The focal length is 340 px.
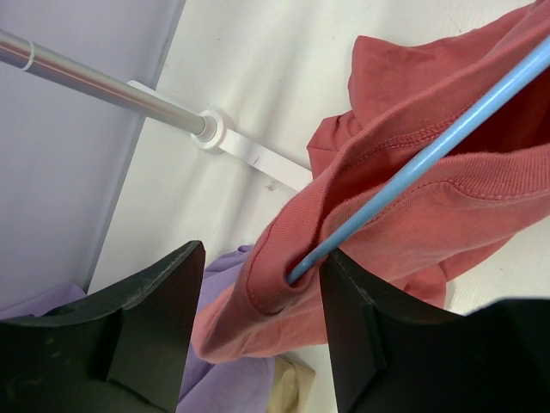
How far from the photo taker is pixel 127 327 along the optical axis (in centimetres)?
7.3

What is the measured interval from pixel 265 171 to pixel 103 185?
0.31m

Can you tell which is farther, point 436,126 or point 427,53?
point 427,53

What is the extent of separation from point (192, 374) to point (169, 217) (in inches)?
9.76

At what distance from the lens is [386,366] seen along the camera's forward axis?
0.07 metres

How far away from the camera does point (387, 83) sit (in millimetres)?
355

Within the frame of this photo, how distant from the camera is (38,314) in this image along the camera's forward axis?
0.51 m

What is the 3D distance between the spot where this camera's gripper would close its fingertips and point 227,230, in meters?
0.32

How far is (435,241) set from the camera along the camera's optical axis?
0.521ft

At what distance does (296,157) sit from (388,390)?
0.38m

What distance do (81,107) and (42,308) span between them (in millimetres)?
313

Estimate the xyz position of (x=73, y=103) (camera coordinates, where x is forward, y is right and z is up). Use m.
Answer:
(0.480, -0.286, 0.156)

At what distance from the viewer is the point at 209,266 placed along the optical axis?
43.8 centimetres

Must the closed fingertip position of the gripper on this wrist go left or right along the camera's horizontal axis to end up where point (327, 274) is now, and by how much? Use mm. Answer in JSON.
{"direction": "right", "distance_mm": 27}

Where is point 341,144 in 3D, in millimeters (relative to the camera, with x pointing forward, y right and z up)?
(374, 78, 75)

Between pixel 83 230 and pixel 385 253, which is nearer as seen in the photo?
pixel 385 253

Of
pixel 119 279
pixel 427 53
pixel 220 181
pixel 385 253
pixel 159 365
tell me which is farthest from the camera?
pixel 119 279

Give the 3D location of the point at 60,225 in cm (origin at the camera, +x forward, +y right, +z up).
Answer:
(52.7, -33.4, -2.2)

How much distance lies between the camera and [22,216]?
473 mm

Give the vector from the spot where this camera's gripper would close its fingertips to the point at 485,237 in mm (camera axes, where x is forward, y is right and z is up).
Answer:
(6, 105, 5)

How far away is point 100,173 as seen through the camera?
553 mm

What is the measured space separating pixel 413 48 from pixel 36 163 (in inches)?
19.97

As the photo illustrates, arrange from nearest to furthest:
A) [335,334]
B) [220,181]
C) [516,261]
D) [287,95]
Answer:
[335,334]
[516,261]
[287,95]
[220,181]

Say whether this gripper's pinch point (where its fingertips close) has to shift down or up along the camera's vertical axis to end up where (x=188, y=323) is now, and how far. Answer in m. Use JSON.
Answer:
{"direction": "down", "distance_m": 0.025}

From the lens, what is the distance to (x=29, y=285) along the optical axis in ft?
1.69

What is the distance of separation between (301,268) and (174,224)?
401 millimetres

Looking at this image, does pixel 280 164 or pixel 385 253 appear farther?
pixel 280 164
